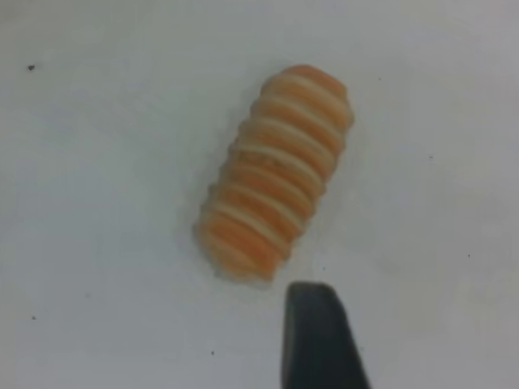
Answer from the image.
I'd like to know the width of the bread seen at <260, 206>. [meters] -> A grasp on the bread seen at <260, 206> requires a jaw opening of about 0.061m.
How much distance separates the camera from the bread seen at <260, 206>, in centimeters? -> The distance from the camera to the bread seen at <260, 206> is 41.6cm.
